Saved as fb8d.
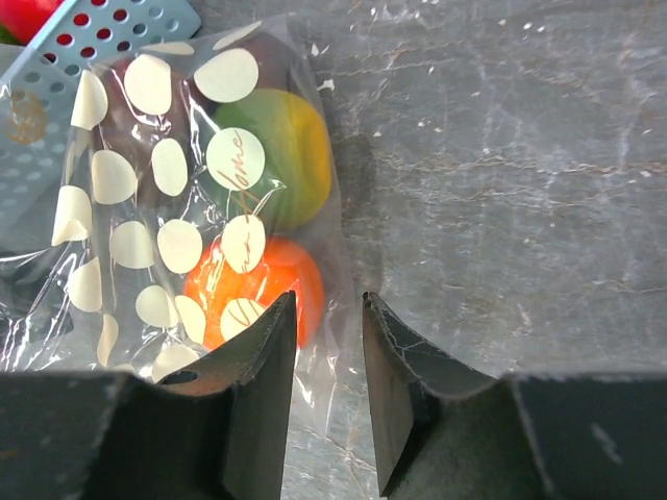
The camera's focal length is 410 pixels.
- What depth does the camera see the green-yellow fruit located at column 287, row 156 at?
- Roughly 18.6 cm
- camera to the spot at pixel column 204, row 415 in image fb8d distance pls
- Roughly 4.7 cm
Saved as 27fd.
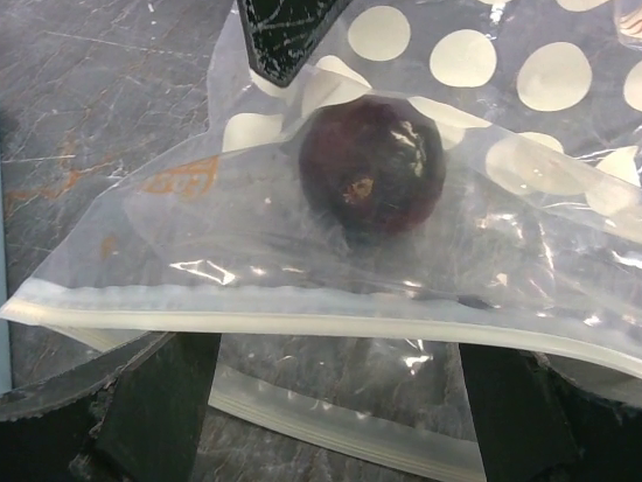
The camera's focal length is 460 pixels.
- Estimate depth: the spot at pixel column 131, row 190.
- Roughly 19.3 cm
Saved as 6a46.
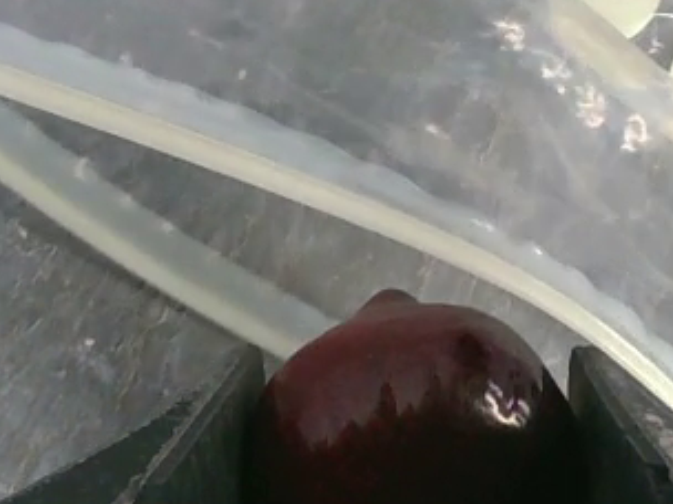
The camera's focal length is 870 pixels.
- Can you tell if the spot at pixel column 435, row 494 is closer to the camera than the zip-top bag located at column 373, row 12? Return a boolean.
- True
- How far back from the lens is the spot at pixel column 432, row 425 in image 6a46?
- Roughly 11.6 cm
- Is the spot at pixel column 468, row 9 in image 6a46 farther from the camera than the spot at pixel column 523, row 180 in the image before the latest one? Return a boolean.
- True
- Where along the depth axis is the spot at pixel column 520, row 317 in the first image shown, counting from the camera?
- Roughly 22.4 cm
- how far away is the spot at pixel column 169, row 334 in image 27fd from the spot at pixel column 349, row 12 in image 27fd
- Roughly 17.5 cm
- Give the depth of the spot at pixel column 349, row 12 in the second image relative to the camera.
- Roughly 21.6 cm
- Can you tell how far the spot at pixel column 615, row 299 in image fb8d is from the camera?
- Roughly 21.2 cm
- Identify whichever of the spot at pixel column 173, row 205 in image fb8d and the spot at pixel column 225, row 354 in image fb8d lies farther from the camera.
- The spot at pixel column 173, row 205 in image fb8d
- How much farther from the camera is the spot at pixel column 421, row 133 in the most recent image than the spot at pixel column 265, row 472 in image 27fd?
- 6.9 cm
